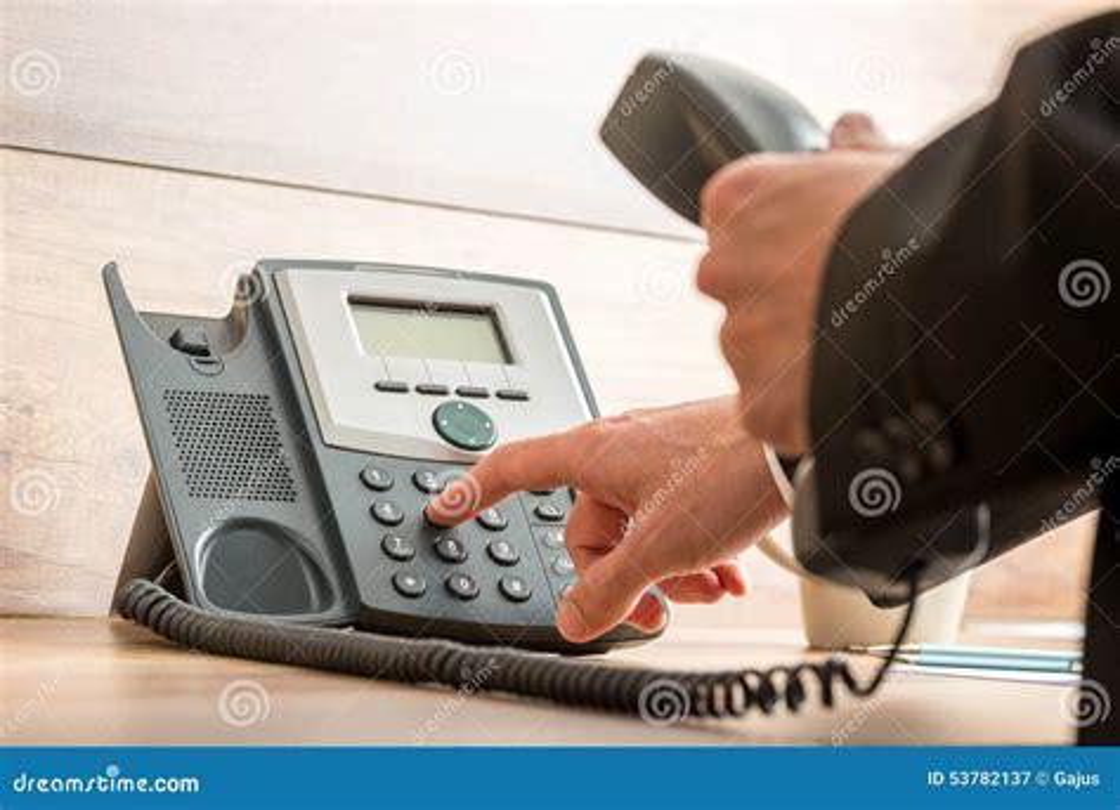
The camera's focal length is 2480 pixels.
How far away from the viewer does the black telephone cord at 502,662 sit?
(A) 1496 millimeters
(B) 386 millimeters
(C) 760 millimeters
C
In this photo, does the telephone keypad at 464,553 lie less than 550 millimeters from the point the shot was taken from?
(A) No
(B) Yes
A
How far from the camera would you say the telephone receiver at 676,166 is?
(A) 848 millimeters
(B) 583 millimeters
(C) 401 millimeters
A
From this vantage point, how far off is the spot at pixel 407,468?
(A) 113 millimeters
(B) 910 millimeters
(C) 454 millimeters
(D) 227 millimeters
B
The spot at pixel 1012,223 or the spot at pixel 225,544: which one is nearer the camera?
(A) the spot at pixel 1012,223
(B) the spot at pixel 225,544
A
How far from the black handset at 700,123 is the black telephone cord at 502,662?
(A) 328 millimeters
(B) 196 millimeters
B
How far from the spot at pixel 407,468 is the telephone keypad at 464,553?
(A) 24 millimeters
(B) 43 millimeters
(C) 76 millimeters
B
